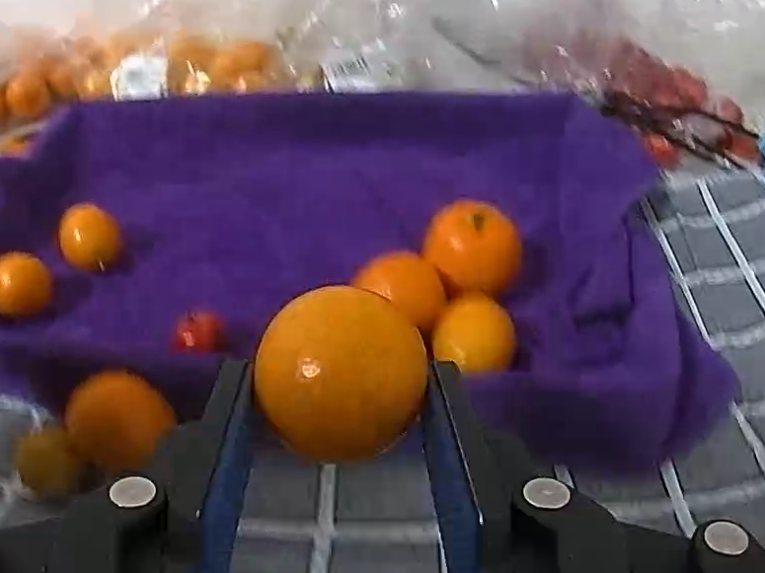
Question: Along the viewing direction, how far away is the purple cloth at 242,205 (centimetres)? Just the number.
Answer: 33.3

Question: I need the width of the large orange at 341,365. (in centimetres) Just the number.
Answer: 3.3

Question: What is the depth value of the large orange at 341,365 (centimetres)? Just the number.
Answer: 10.5

